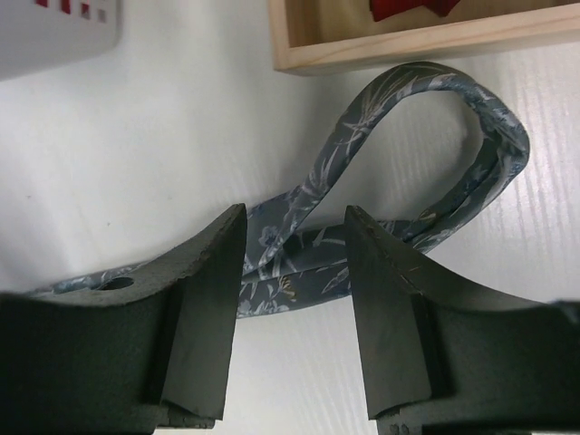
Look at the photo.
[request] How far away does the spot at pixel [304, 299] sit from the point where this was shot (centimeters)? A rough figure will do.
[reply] ~20 centimeters.
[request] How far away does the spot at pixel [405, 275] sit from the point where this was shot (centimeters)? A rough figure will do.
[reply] ~8 centimeters.
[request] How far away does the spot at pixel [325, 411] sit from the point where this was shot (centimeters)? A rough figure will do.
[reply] ~22 centimeters.
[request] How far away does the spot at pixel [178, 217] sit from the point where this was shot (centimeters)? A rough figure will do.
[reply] ~22 centimeters.
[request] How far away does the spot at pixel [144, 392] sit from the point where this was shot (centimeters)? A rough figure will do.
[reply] ~6 centimeters.
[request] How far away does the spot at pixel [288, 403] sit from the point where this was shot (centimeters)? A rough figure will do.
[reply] ~22 centimeters.
